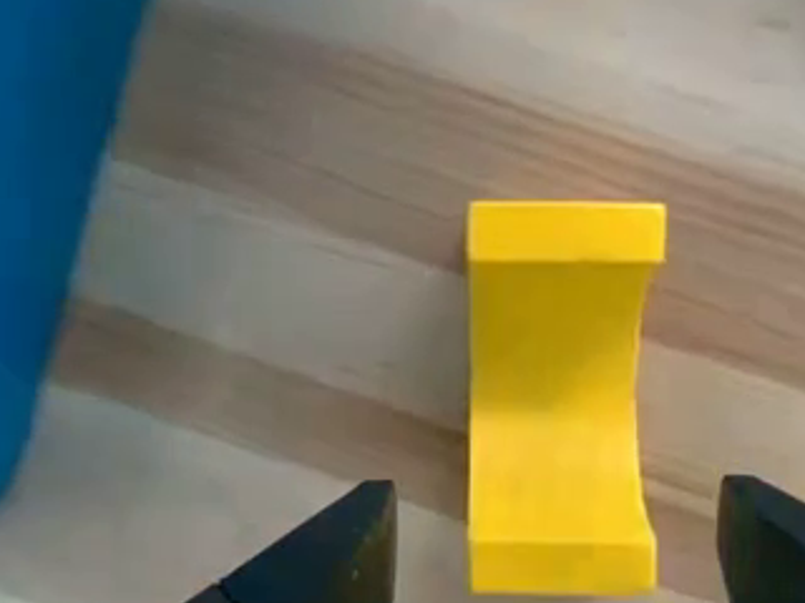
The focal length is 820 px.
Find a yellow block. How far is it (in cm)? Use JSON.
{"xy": [559, 395], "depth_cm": 14.5}
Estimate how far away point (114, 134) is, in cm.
15.1
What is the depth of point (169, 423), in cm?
15.9
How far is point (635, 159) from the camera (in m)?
0.151
